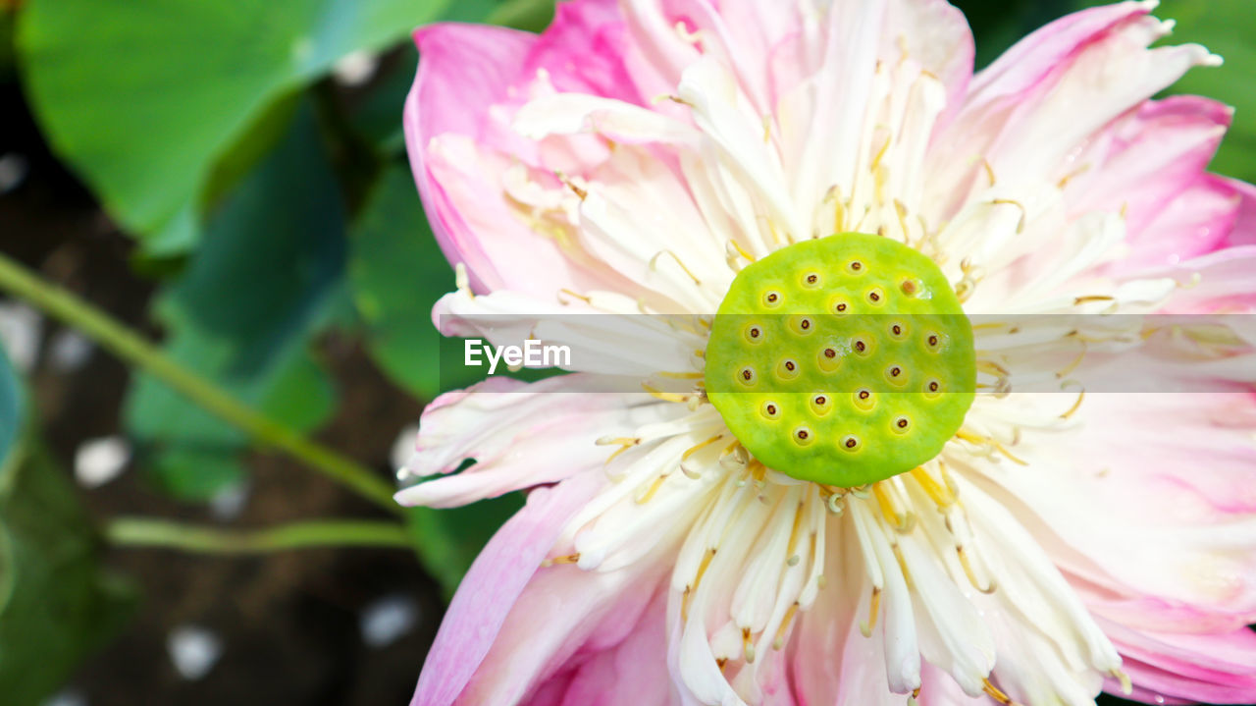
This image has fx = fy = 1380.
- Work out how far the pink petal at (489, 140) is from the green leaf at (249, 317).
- 214mm
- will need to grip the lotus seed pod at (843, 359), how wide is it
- 37mm
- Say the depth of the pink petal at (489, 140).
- 217mm
